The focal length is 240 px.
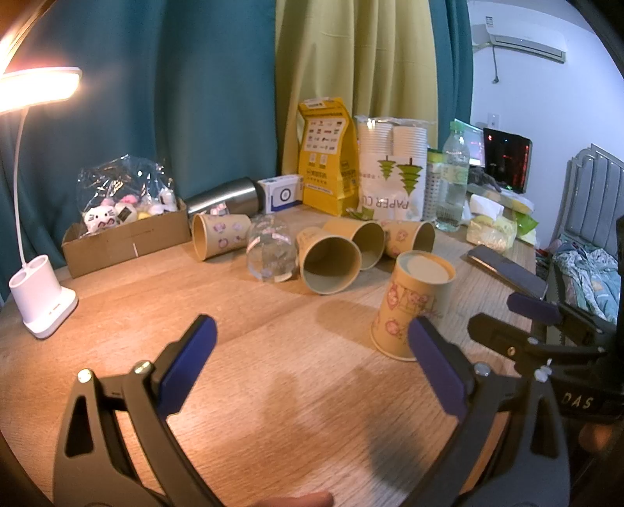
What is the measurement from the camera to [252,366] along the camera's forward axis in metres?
0.188

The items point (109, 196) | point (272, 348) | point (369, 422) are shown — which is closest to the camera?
point (369, 422)

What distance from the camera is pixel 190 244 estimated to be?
40.2 cm

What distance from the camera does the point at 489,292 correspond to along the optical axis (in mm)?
271

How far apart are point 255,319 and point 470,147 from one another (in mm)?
1734

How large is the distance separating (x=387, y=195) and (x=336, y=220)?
16.3 cm

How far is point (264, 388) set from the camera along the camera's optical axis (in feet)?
0.553

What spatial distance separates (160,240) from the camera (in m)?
0.371

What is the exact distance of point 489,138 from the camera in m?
1.387

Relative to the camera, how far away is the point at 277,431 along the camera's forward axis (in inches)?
5.32

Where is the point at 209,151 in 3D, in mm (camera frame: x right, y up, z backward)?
(-207, 210, -432)

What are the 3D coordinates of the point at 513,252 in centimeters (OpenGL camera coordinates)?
(43.2, 0.0, -36.9)

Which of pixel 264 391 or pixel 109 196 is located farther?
pixel 109 196

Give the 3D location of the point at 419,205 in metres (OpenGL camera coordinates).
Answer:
(0.224, 0.097, -0.446)

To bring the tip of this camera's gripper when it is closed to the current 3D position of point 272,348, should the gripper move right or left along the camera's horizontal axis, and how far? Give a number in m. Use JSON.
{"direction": "left", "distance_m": 0.034}

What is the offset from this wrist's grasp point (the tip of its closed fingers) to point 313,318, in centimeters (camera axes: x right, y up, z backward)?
(0.4, -3.5, -11.6)

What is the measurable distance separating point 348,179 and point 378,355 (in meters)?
0.401

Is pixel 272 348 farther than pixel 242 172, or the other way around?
pixel 242 172

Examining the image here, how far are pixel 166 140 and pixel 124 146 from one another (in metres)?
0.092

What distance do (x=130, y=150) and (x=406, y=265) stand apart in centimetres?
50.9

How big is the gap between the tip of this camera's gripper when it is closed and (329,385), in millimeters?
87

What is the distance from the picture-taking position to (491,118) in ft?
4.488

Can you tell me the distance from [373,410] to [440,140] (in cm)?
118.7

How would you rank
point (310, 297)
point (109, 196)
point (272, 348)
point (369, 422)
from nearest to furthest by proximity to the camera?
point (369, 422), point (272, 348), point (310, 297), point (109, 196)

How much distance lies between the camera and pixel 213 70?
0.342 meters

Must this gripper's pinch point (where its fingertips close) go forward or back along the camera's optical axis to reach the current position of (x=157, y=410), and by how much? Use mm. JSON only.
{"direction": "back", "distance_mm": 81}

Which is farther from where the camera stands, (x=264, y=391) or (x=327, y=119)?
(x=327, y=119)
